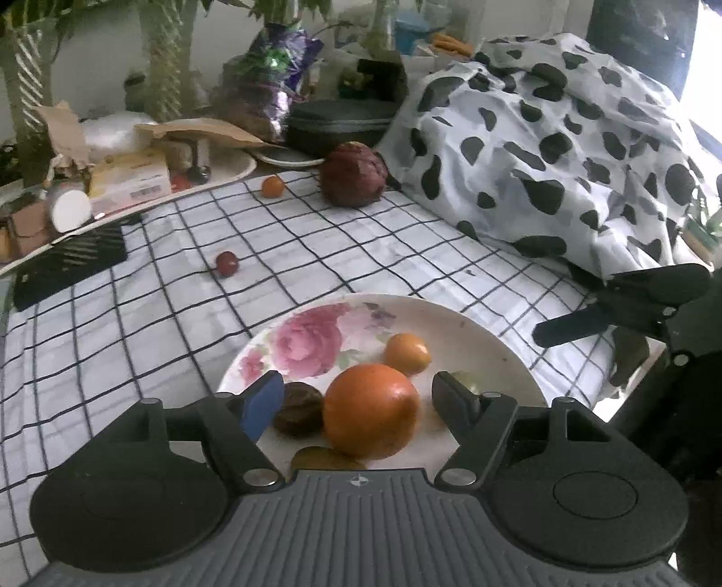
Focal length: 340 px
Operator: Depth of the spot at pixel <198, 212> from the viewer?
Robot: ~0.309m
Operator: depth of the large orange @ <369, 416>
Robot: ~0.119m
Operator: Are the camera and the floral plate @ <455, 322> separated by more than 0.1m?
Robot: Yep
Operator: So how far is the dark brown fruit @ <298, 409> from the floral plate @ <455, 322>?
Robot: ~0.118m
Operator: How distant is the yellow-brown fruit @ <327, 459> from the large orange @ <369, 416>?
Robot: ~0.034m
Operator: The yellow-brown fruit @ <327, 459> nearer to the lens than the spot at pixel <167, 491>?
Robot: Nope
